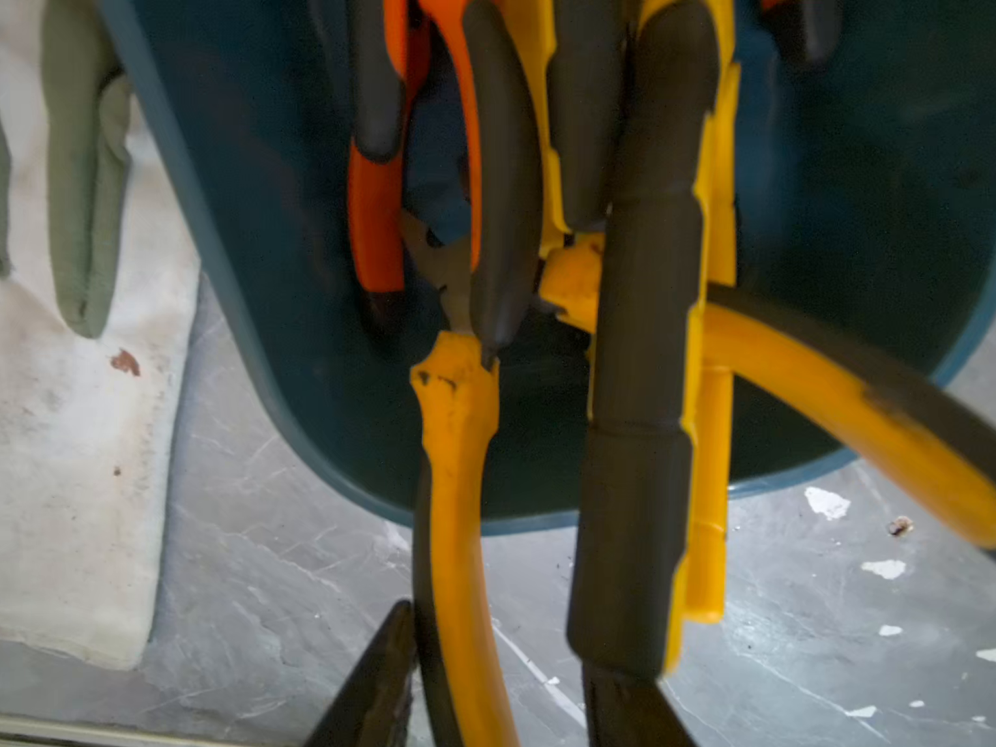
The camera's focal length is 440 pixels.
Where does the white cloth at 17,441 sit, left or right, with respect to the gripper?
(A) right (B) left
B
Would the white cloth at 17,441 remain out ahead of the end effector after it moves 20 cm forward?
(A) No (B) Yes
A
